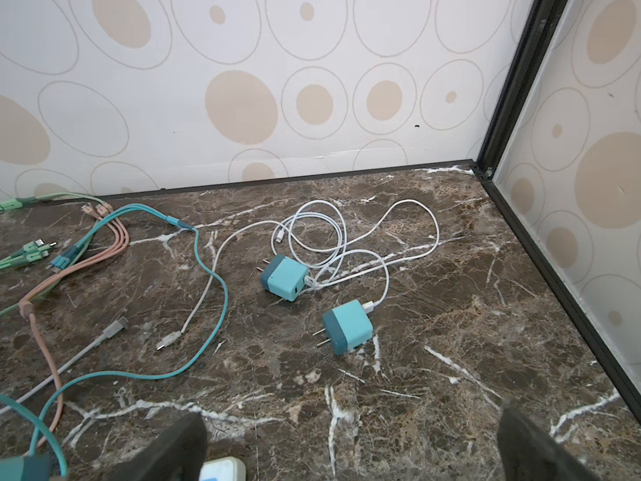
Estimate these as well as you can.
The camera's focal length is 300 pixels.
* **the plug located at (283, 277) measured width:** 0.051 m
